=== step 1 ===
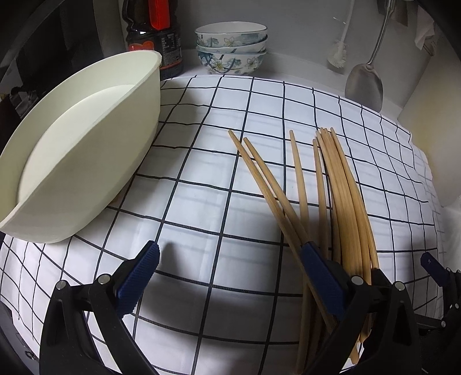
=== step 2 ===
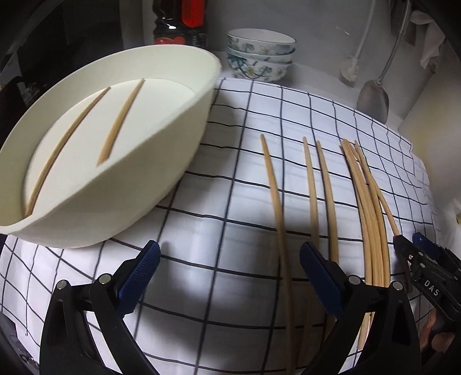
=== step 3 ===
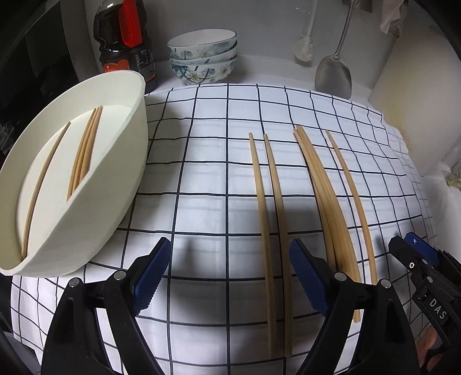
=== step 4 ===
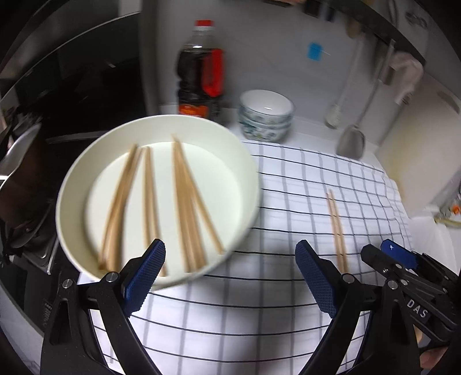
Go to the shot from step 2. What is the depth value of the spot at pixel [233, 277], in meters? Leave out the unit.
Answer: 0.117
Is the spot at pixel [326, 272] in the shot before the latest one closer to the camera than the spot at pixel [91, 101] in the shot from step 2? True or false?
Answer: true
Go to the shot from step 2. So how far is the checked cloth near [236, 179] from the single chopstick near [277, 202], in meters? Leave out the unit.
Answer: 0.042
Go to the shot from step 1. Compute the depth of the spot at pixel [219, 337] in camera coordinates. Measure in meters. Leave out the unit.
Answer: 0.093
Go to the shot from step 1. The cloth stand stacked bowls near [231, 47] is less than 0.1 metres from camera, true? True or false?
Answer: false
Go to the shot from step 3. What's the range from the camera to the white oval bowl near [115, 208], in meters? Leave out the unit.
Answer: 0.119
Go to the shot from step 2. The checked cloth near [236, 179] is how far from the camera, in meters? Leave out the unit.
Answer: 0.161
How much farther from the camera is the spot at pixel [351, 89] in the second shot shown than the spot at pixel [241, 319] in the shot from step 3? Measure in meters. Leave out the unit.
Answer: 0.182
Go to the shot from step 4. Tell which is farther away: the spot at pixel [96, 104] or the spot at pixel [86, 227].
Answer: spot at pixel [96, 104]
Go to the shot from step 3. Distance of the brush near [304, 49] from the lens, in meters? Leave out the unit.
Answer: 0.261
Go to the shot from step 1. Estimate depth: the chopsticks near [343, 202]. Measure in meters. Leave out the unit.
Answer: 0.141
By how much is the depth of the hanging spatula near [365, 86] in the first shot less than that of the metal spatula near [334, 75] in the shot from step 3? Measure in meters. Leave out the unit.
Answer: 0.036
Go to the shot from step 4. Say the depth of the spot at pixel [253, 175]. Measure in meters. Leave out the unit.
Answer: 0.228
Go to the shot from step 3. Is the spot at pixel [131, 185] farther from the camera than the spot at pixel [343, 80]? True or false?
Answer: false
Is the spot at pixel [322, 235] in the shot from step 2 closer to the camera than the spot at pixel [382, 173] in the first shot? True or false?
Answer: true
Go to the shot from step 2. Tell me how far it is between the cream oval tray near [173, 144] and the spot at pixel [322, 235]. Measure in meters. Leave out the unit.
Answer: 0.141
